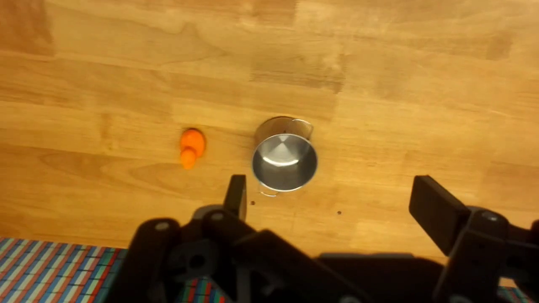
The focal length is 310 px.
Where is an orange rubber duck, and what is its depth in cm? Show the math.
Pixel: (193, 140)
Opposite edges: (192, 128), (192, 167)
Size in the image = 167 - 128 = 39 px
Real size ≈ 6.0 cm
Distance from the camera = focal length * real size / size in the image = 310 * 6.0 / 39 = 47.7 cm
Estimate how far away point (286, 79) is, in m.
0.441
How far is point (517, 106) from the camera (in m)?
0.456
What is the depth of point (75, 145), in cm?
49.9
